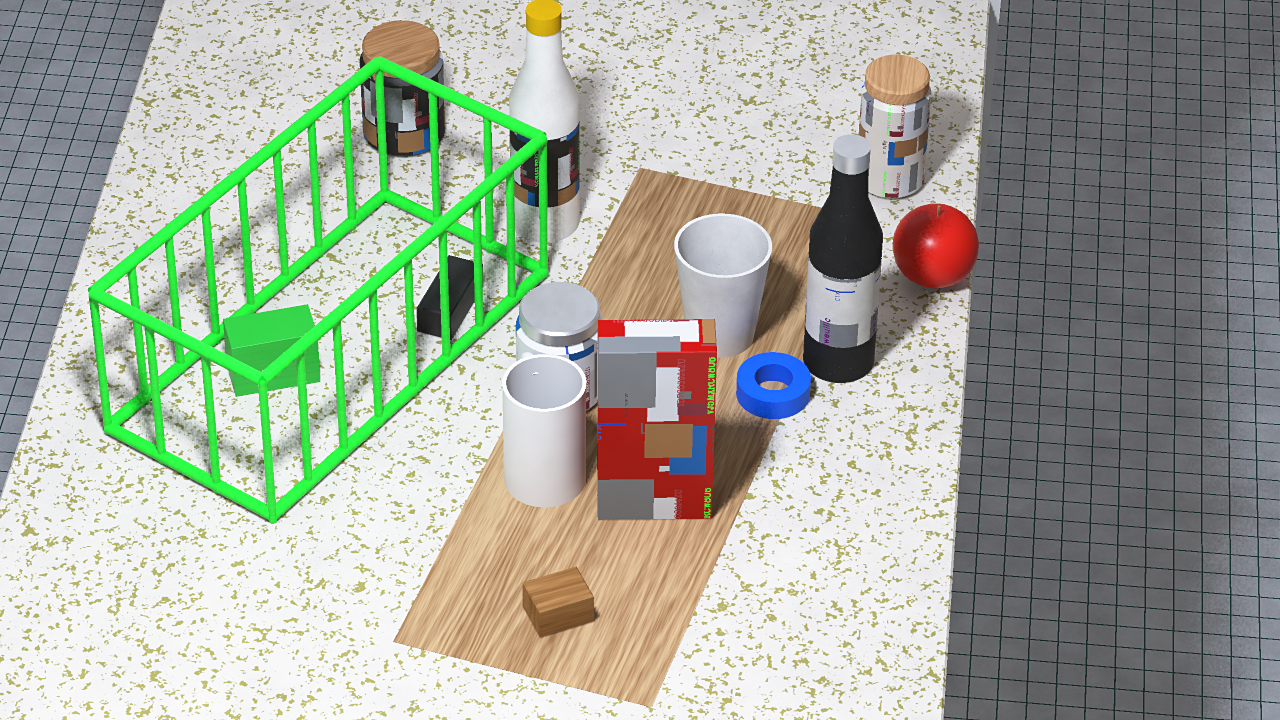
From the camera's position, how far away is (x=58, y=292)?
453.1 centimetres

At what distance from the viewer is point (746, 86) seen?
11.357ft

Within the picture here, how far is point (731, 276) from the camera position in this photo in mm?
3115

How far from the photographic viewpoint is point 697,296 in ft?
10.306

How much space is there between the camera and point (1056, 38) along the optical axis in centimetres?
491.8

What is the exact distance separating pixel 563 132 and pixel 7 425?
4.414 ft

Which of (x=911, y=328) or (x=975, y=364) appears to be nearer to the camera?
(x=911, y=328)

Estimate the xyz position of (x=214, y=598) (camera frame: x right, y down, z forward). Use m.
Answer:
(-0.334, 0.187, 2.978)

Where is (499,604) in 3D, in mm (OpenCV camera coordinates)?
(-110, 192, 2976)

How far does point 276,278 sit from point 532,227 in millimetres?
227

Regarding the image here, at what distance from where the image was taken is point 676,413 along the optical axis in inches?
116.86

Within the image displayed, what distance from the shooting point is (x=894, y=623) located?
296.6 centimetres

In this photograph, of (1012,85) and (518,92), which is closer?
(518,92)

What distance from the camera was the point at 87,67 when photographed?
15.915 ft

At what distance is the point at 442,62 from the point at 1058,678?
45.04 inches

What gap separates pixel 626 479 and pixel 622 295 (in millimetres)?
276

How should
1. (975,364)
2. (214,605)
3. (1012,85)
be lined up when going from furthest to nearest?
(1012,85)
(975,364)
(214,605)
